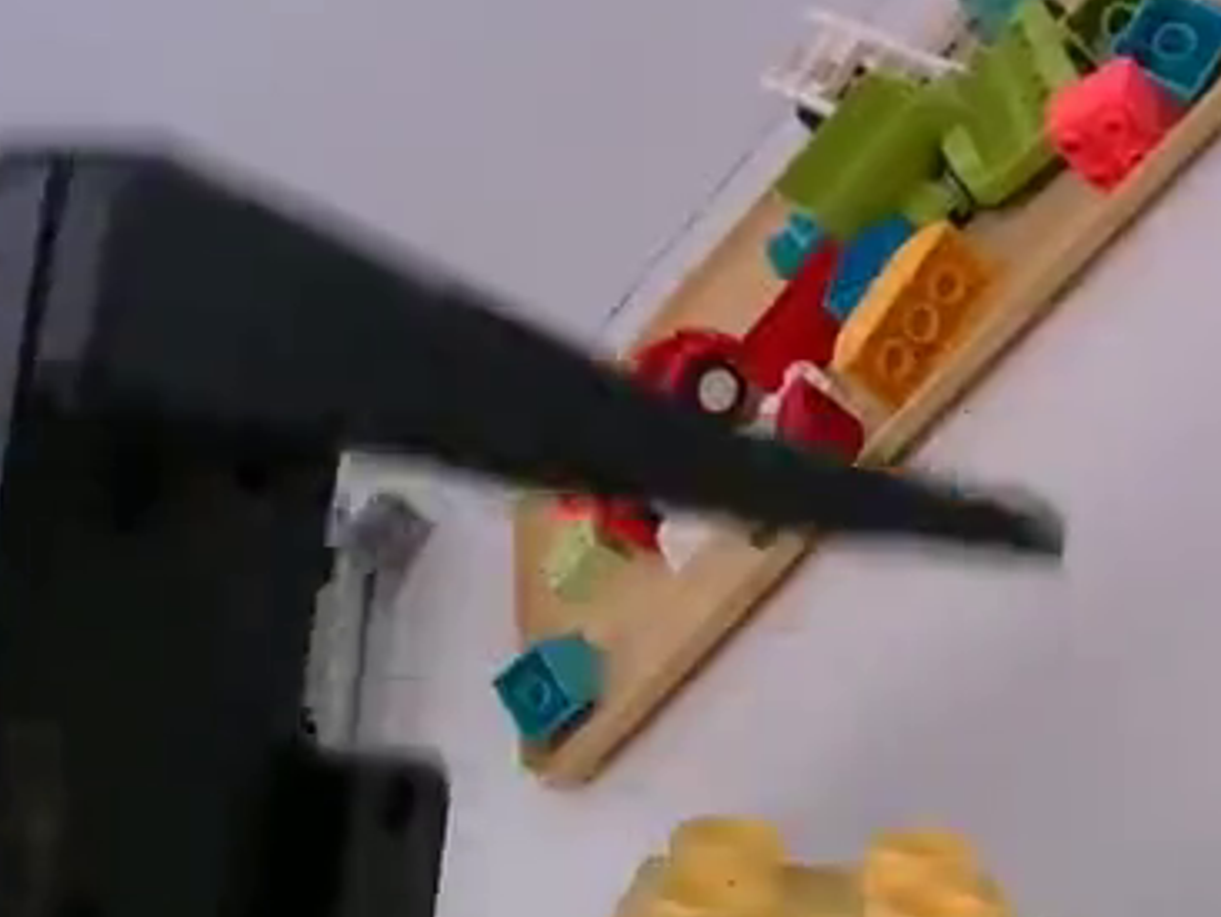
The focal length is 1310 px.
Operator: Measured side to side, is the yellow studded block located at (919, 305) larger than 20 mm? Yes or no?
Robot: yes
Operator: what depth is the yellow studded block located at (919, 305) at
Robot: 452 mm
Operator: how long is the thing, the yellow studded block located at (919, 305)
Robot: 61 mm
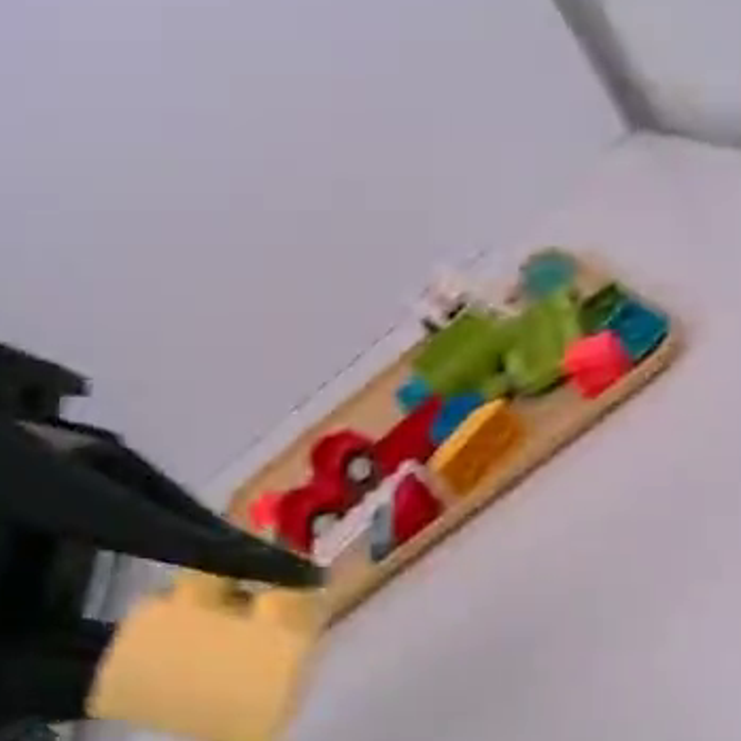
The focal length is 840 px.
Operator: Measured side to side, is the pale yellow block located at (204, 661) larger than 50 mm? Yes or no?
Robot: no
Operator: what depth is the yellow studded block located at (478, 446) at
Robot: 527 mm
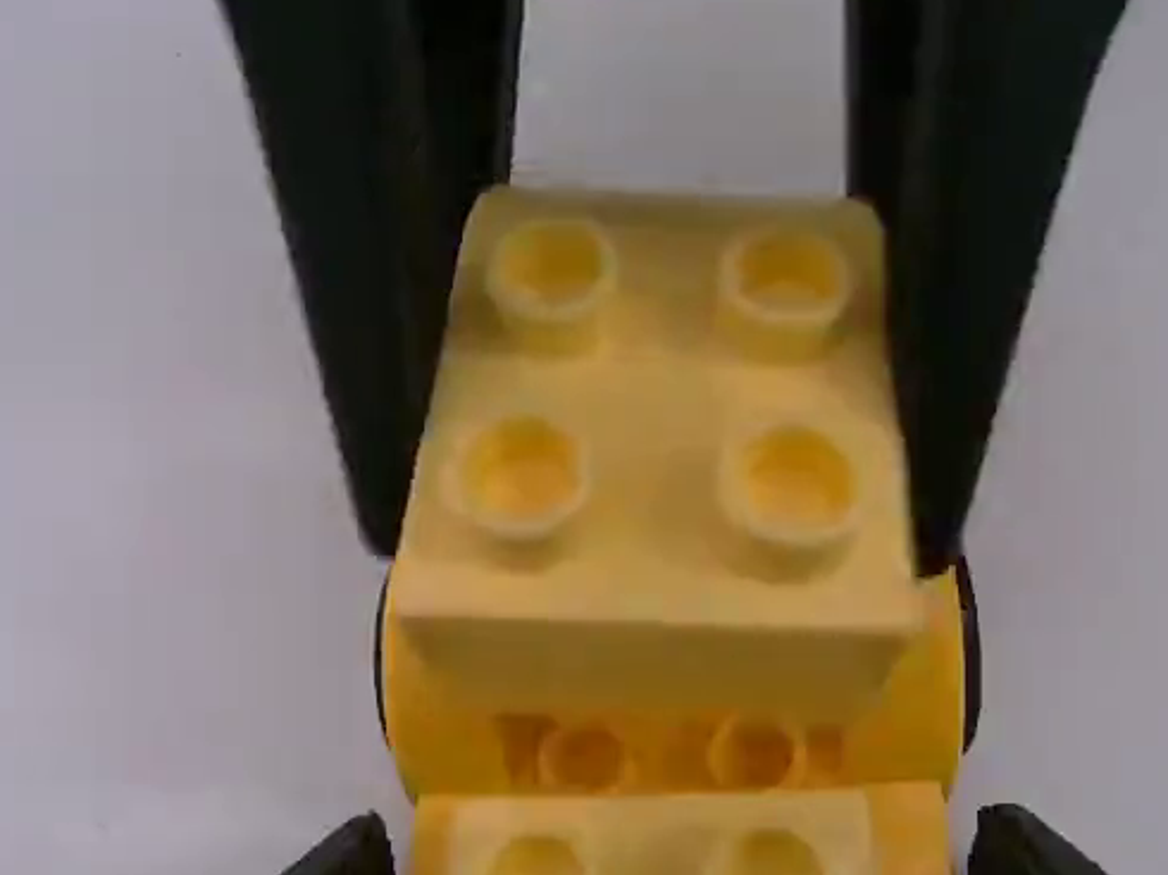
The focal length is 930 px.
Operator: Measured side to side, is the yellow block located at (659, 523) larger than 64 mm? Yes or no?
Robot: no
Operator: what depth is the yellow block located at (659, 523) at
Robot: 61 mm
